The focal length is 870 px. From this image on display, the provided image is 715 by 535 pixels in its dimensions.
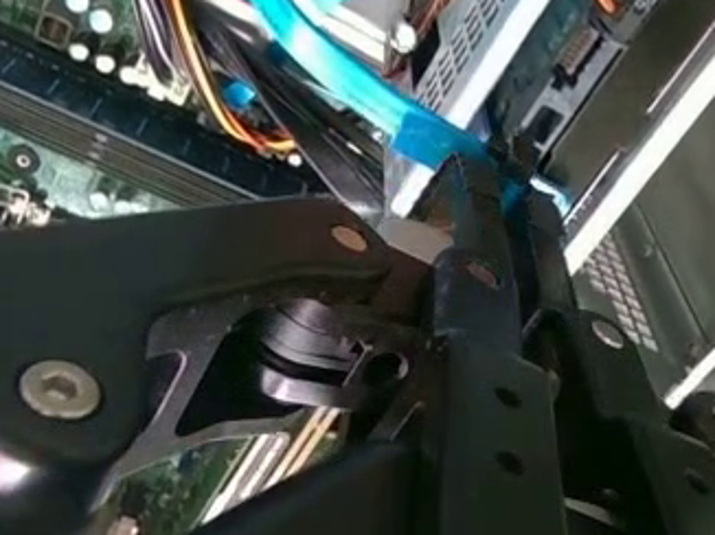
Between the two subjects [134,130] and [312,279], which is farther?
[134,130]

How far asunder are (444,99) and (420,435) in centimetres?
12.7

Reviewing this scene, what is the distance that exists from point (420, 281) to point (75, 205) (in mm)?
264

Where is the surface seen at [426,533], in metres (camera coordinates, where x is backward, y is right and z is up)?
(-0.072, 0.006, -0.022)

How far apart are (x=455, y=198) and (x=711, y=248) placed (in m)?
0.144

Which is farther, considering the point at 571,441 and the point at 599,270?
the point at 599,270

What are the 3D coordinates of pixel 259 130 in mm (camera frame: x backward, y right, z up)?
(-299, -32, 46)

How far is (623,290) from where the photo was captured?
26.1 centimetres

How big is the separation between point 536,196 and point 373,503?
0.088m

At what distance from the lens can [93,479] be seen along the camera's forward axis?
0.069 meters

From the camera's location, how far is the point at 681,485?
0.088m

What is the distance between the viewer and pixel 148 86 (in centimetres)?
30.5

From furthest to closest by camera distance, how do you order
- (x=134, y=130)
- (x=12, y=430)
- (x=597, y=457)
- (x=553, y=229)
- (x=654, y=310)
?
(x=134, y=130), (x=654, y=310), (x=553, y=229), (x=597, y=457), (x=12, y=430)

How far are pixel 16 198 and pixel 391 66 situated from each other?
16.9 cm

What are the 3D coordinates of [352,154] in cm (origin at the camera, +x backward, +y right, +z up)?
(-26.5, -0.1, 3.4)

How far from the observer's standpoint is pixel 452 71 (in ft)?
0.685

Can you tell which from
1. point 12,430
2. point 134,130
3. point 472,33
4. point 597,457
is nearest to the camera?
point 12,430

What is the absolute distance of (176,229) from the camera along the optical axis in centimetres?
9.7

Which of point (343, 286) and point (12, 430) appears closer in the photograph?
point (12, 430)

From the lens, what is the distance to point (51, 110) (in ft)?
0.988

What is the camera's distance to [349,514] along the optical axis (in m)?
0.076

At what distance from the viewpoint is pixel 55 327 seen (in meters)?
0.078

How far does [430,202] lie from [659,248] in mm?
156
